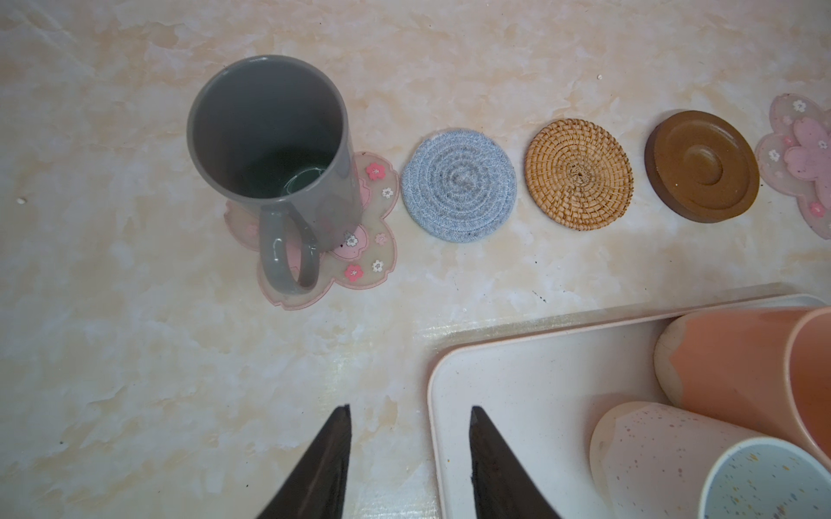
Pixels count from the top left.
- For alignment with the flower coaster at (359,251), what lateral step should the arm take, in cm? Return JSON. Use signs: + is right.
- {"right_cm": -5}
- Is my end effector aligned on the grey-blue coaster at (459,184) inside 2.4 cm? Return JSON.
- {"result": false}
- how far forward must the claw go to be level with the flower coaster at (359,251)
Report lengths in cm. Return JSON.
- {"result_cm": 17}
